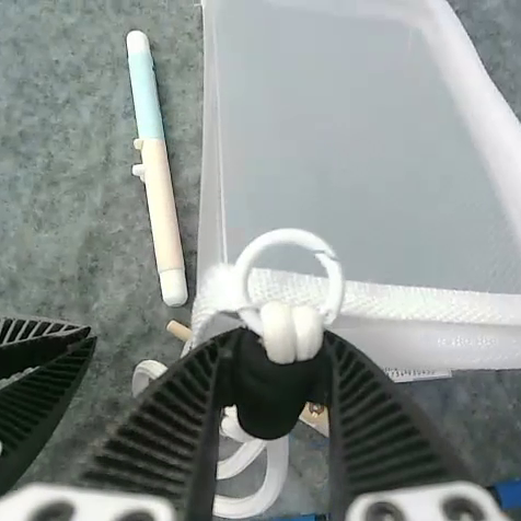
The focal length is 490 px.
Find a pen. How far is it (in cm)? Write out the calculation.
Location: (154, 164)
Edge pixels: (132, 172), (169, 166)
Apparent span = √((169 - 132)² + (172 - 166)²) = 37 px
True span ≈ 2.0 cm
Depth = focal length · true span / apparent span = 490 · 2.0 / 37 = 26.5 cm
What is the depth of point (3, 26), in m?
0.294
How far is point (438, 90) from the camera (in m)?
0.309
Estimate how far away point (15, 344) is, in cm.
18.5
